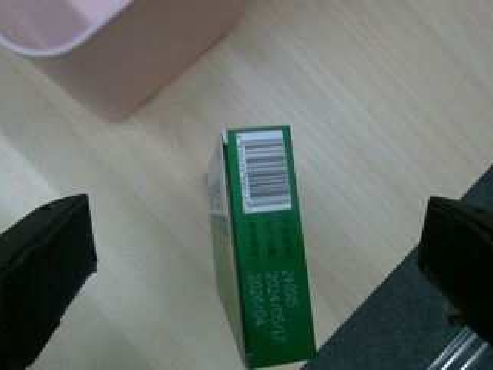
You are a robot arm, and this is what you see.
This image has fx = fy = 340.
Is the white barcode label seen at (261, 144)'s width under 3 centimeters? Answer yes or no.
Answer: Yes.
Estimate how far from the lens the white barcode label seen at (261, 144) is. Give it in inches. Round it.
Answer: 5 inches.
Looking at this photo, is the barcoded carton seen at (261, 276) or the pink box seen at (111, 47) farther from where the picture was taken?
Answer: The pink box.
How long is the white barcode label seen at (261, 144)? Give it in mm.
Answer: 31 millimeters.
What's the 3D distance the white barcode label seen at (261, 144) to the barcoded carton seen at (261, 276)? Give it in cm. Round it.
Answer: 5 centimeters.
